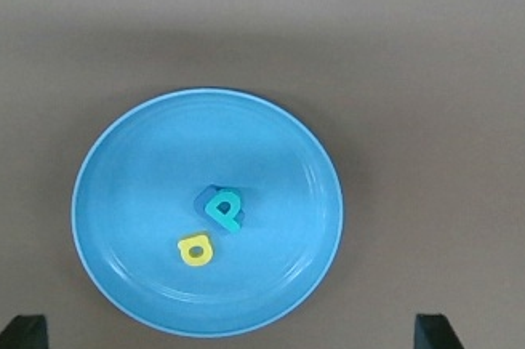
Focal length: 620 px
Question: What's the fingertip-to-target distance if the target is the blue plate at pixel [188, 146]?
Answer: 30.1 cm

